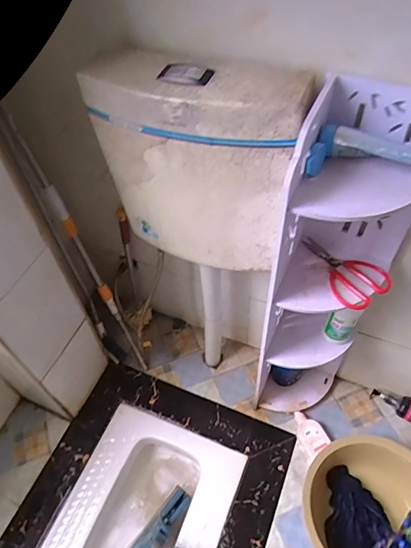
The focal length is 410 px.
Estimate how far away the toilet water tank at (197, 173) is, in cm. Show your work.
Edge pixels: (79, 88), (317, 88)
Real size across the line of sight ≈ 44.0 cm
Apparent size = 317 - 79 = 238 px
Depth = focal length × real size / apparent size = 410 × 44.0 / 238 = 75.8 cm
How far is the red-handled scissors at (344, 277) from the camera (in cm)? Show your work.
Edge pixels: (301, 242), (391, 280)
Real size across the line of sight ≈ 19.4 cm
Apparent size = √((391 - 301)² + (280 - 242)²) = 98 px
Depth = focal length × real size / apparent size = 410 × 19.4 / 98 = 81.2 cm
